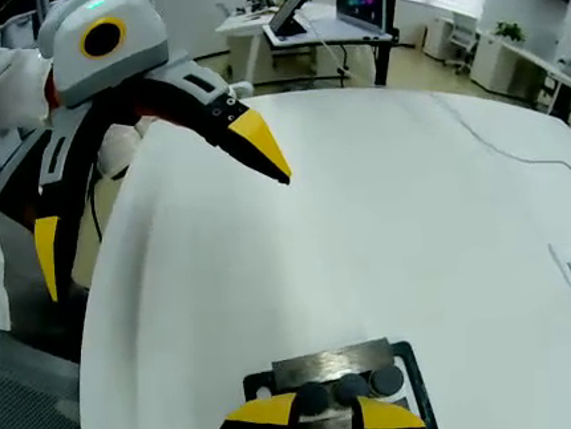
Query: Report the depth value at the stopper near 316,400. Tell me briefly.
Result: Looks like 129 mm.
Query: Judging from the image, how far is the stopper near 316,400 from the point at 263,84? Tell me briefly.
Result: Approximately 2863 mm.
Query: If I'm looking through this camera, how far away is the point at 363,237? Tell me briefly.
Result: It's roughly 274 mm from the lens.
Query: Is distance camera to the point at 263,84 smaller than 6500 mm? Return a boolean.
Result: true
